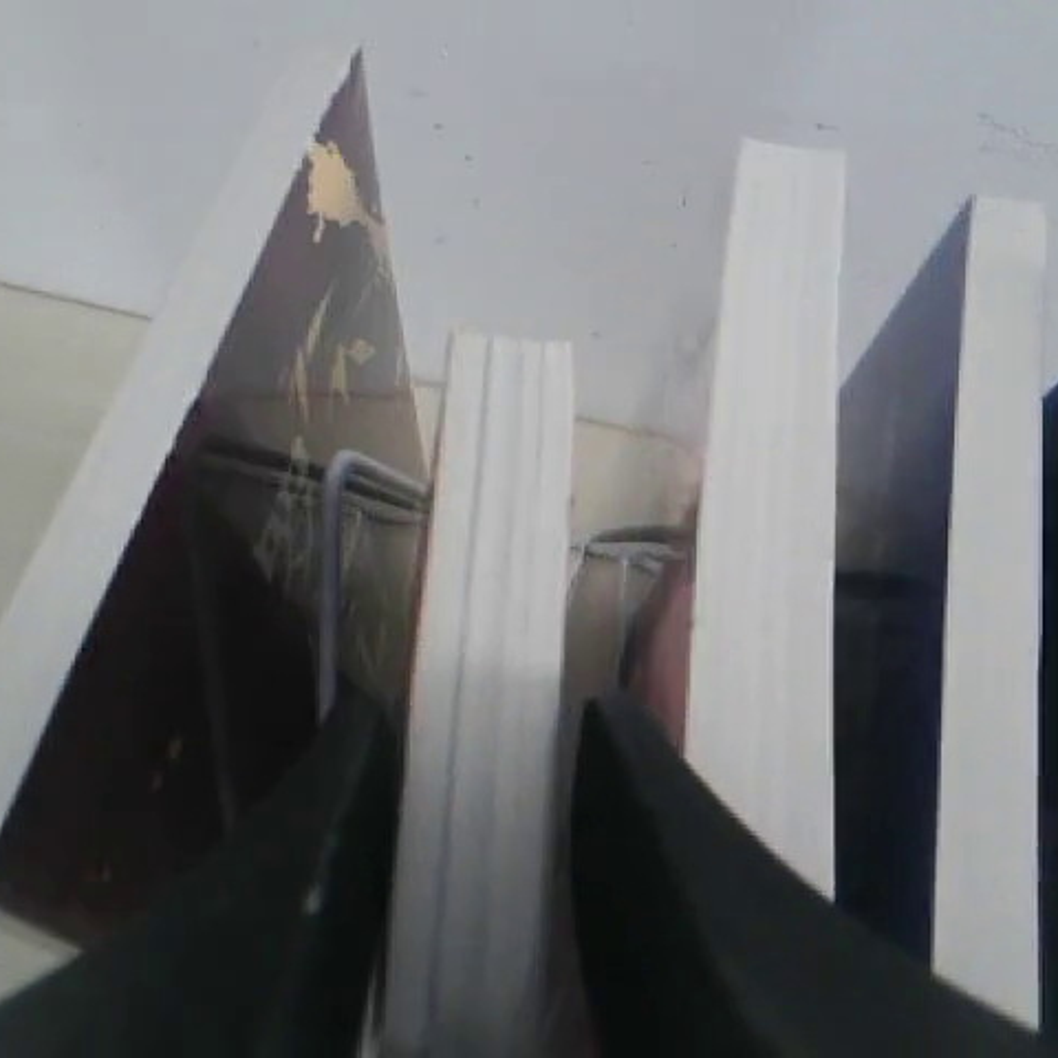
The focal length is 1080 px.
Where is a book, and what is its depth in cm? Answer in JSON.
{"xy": [472, 880], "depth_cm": 10.6}
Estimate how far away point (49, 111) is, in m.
0.346
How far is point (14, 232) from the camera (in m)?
0.402
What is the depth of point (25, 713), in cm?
12.6
